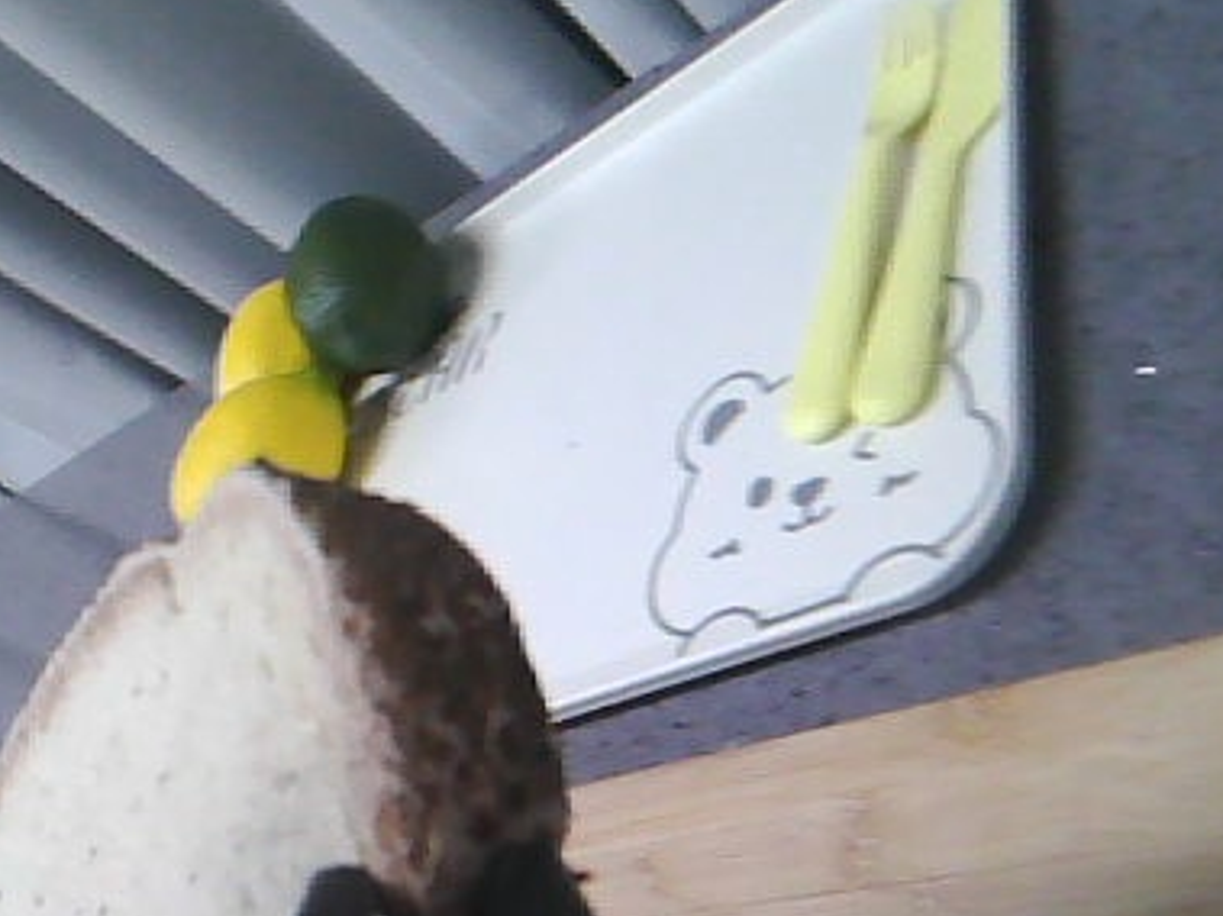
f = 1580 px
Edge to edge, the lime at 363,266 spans 62 millimeters.
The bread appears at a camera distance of 128 millimeters.
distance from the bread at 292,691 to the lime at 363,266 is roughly 520 millimeters
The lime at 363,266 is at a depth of 633 millimeters.
